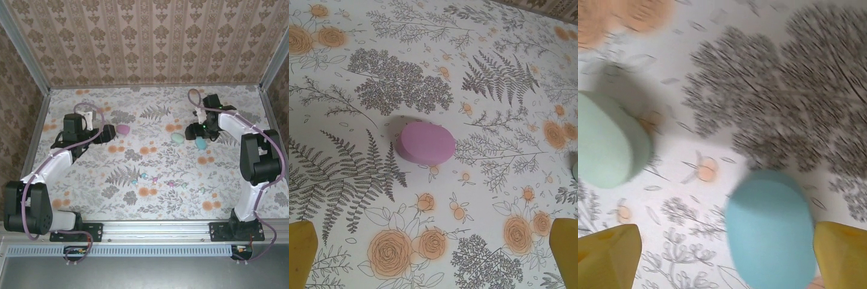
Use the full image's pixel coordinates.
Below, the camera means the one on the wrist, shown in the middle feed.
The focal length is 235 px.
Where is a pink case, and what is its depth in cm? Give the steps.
Pixel: (424, 143)
Edges: (401, 132), (454, 151)
Apparent size = sqrt((454 - 401)**2 + (151 - 132)**2) = 56 px
Actual size ~ 5.8 cm
Distance = focal length * actual size / apparent size = 235 * 5.8 / 56 = 24.3 cm
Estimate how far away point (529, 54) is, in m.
0.411
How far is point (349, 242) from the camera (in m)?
0.199
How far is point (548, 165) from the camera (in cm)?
32.6
